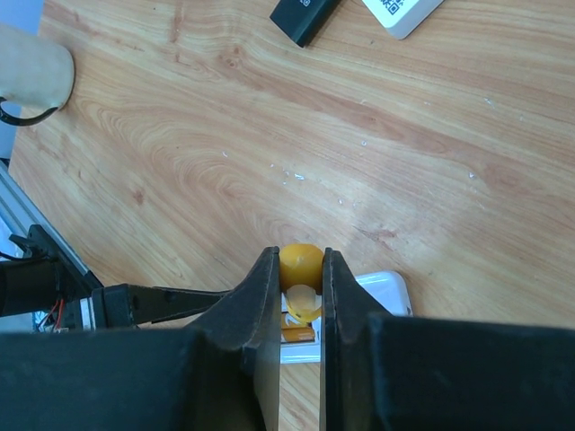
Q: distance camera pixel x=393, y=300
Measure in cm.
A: Around 21.8cm.
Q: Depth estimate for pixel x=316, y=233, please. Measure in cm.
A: Around 26.6cm.
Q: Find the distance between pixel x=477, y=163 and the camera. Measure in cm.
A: Around 20.5cm.
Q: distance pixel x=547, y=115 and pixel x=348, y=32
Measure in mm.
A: Around 133mm.
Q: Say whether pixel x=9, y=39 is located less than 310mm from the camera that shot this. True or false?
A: False.
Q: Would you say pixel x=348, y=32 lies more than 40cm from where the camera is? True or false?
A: False.
